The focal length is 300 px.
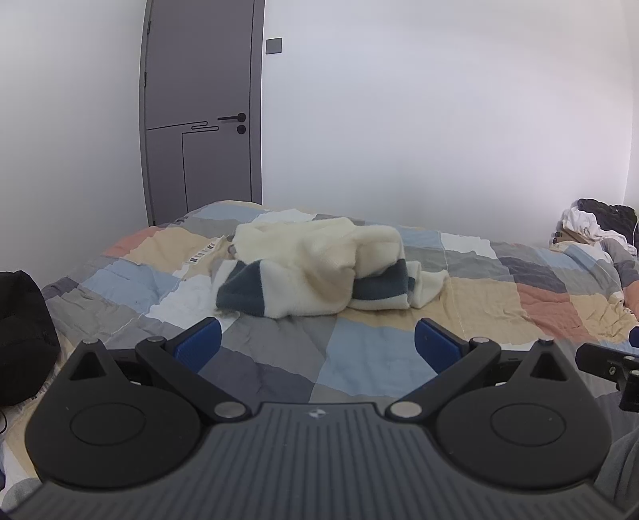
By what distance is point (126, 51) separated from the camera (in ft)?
4.483

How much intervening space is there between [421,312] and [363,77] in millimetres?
1207

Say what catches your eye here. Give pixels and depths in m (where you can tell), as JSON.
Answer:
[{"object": "bed", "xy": [359, 360], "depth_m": 0.486}, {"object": "black bag", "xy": [22, 335]}, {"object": "grey door", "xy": [199, 116], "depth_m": 1.626}]

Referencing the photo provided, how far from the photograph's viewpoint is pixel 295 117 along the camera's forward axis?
1488 millimetres

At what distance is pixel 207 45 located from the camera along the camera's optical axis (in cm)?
141.0

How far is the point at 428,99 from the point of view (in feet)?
4.149

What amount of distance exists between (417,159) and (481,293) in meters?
0.927

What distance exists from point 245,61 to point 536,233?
1.857 meters

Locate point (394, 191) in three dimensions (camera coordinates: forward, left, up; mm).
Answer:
(1499, -356, 311)

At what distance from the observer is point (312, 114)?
57.37 inches

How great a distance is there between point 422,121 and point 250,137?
3.066 feet

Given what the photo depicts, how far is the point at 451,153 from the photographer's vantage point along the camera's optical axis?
1.337m

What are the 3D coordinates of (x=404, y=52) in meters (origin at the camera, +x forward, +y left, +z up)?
(1.196, -0.386, 0.963)

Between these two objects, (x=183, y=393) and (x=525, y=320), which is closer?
(x=183, y=393)

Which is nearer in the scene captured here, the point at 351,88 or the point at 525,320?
the point at 525,320

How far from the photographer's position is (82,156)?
132.3cm

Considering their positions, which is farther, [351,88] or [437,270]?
[351,88]

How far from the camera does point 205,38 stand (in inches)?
54.93
